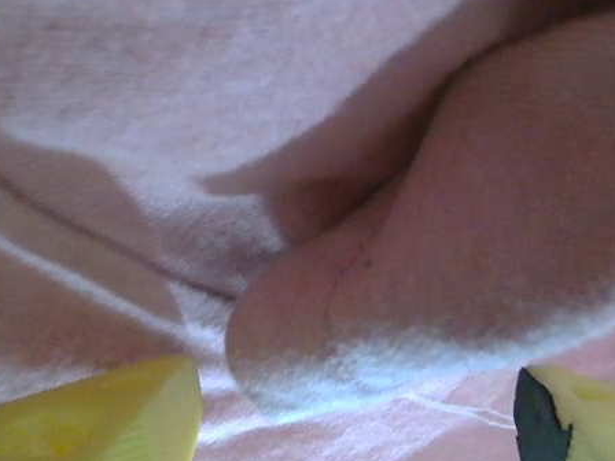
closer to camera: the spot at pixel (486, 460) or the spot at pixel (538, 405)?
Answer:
spot at pixel (538, 405)
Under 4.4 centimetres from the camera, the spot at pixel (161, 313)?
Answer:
no
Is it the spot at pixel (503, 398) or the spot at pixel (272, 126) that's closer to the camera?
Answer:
spot at pixel (272, 126)
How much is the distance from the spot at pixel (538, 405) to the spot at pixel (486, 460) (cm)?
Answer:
14.8
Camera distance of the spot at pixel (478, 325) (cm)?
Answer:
7.7
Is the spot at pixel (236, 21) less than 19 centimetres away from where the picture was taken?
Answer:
yes
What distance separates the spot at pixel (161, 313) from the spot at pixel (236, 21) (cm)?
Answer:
5.6
